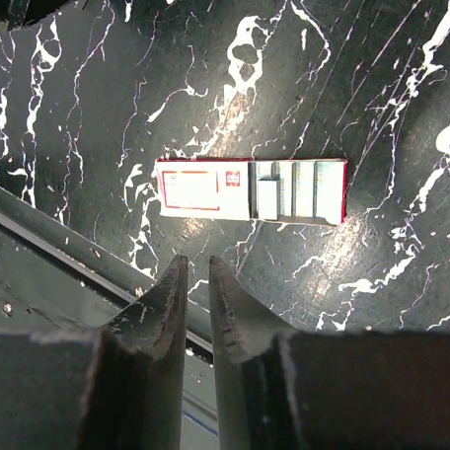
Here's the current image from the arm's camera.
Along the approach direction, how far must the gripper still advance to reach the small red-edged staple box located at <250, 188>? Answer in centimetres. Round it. About 9 cm
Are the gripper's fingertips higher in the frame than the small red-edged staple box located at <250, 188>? No
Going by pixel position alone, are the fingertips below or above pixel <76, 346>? Above
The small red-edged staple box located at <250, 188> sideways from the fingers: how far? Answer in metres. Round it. 0.03 m right
